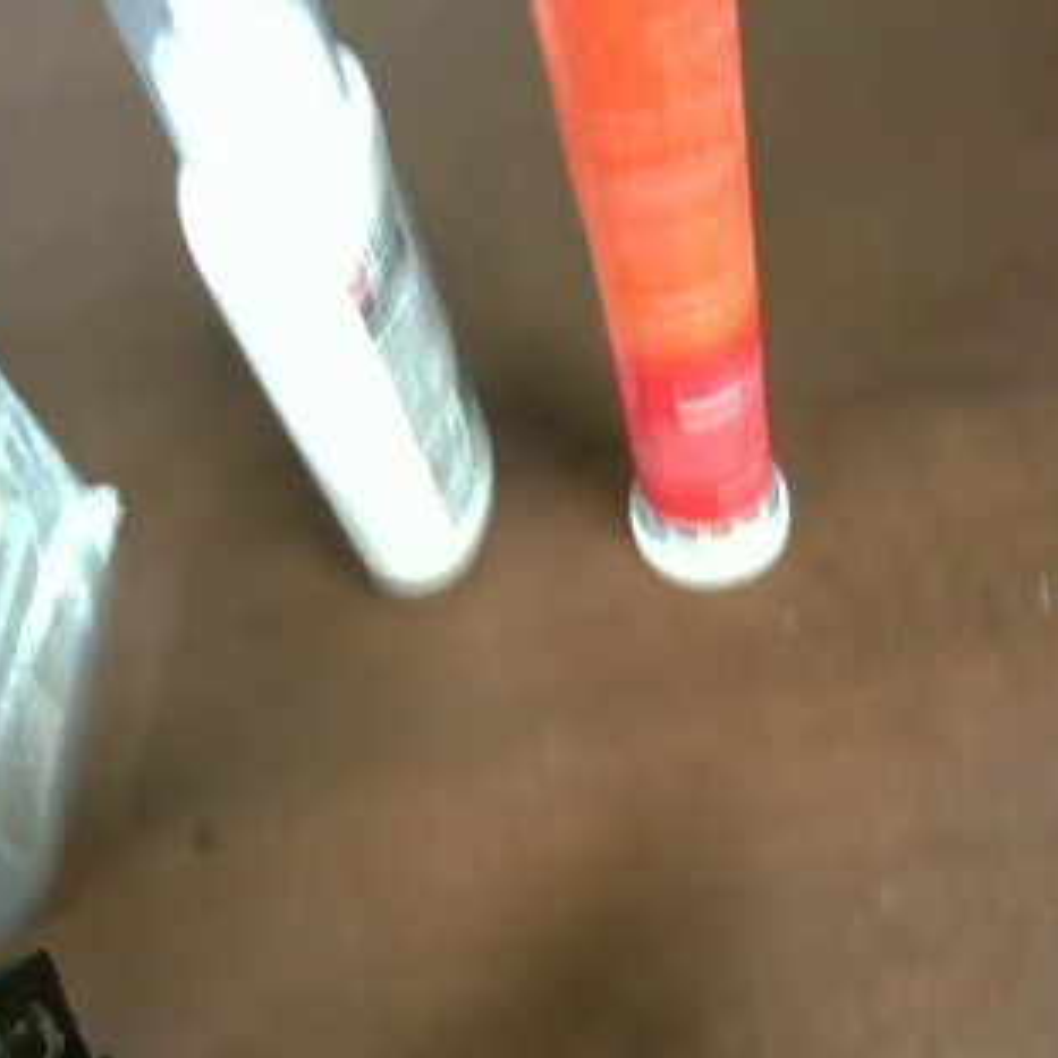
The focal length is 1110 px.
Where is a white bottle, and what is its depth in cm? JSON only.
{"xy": [304, 239], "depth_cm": 17.6}
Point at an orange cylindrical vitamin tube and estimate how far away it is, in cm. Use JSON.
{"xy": [644, 52], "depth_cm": 14.4}
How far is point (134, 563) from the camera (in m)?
0.269
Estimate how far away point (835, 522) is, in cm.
24.1
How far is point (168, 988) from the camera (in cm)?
20.8
